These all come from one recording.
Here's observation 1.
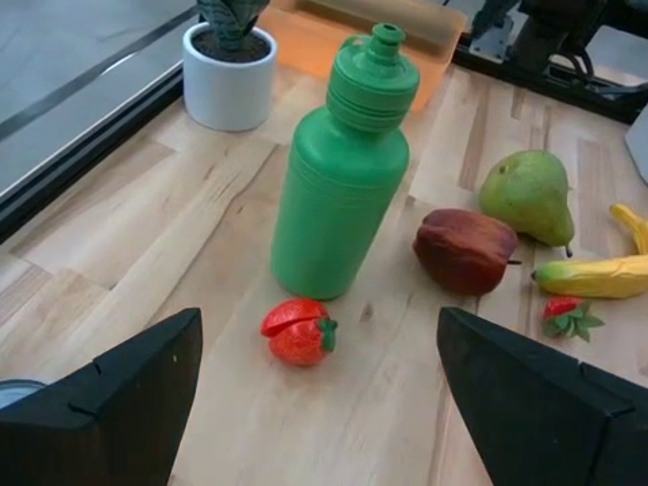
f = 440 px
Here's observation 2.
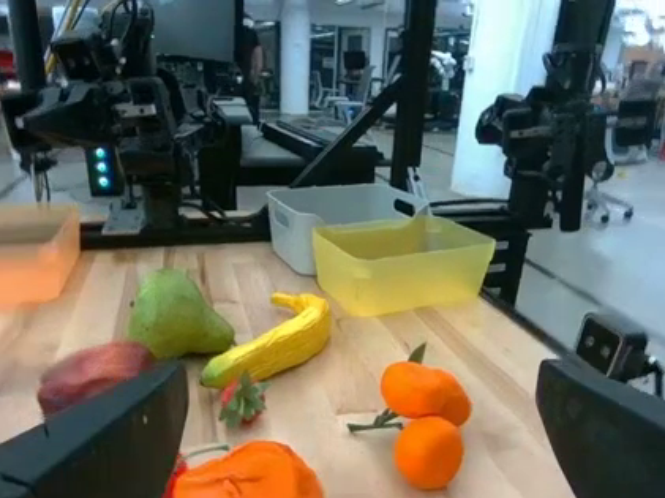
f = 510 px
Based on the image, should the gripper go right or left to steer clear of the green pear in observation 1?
left
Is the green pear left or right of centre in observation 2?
left
